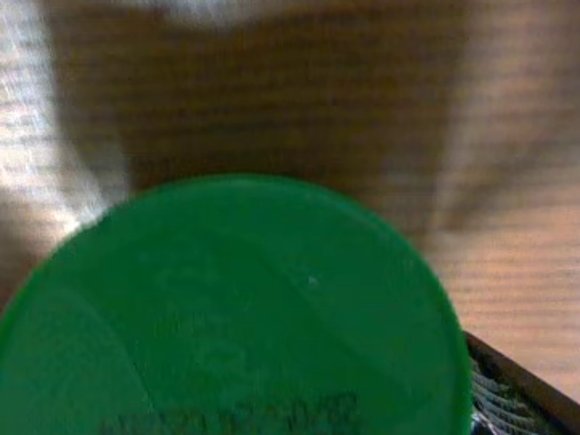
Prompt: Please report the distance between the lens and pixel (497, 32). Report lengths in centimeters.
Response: 7.9 centimeters

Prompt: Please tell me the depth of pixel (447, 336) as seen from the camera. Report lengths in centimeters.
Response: 7.4 centimeters

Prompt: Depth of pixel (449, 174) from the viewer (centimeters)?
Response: 9.8 centimeters

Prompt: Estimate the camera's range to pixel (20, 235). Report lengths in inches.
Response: 4.2 inches

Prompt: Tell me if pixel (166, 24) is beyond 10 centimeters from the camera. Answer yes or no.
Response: no

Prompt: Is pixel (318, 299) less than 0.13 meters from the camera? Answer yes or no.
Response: yes

